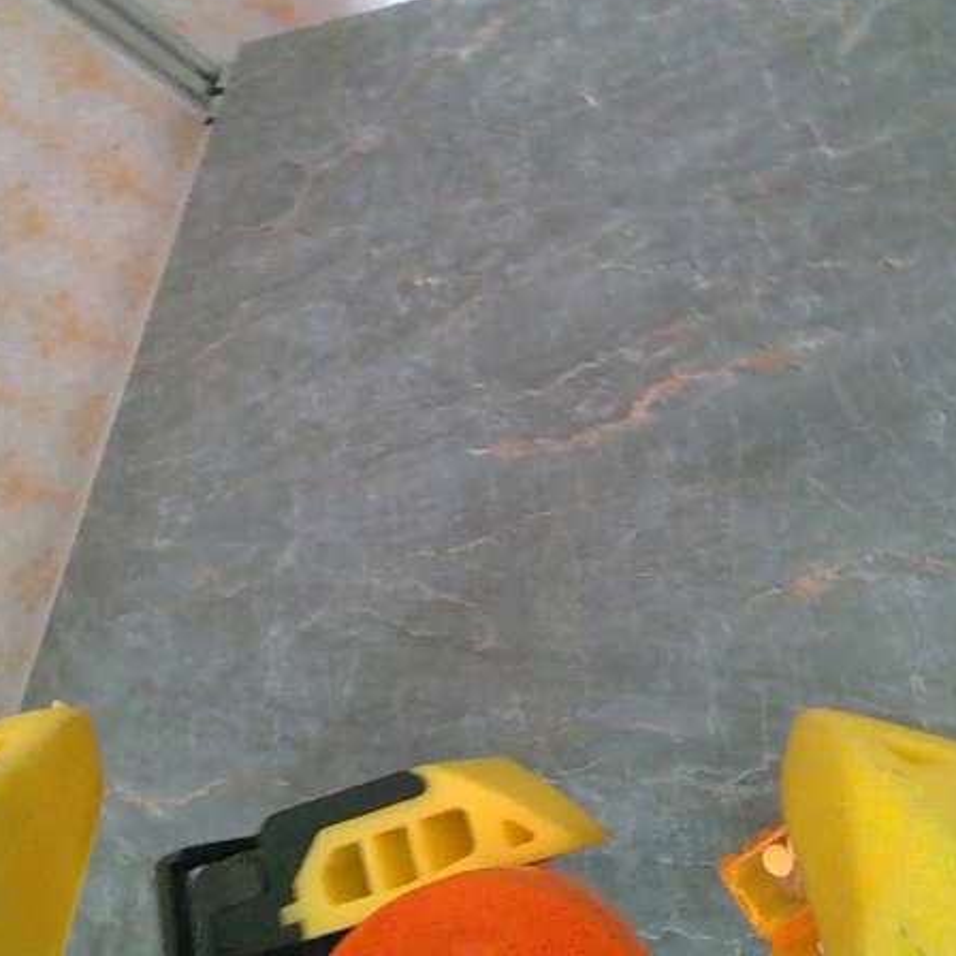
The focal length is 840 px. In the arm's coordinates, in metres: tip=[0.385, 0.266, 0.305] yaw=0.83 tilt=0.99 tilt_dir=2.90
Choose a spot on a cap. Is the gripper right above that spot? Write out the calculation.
Cap: at (461, 916)
Spot straight below the gripper: (891, 757)
Gap right in the picture ≈ -0.009 m
Gap up in the picture ≈ -0.019 m
Picture right, in the arm's axes = (cos(yaw), sin(yaw)) = (cos(0.83), sin(0.83)) = (0.675, 0.738)
Picture up, in the arm's axes = (-sin(yaw), cos(yaw)) = (-0.738, 0.675)
Move = gap right * picture right + gap up * picture up = -0.009 * (0.675, 0.738) + (-0.019) * (-0.738, 0.675) = (0.008, -0.019) m
New position = tip + move = (0.385, 0.266) + (0.008, -0.019) = (0.393, 0.247) m
Length of the move = sqrt(0.008^2 + (-0.019)^2) = 0.021 m
Lined up (within 0.02 m)? 0.021 >= 0.02, so no
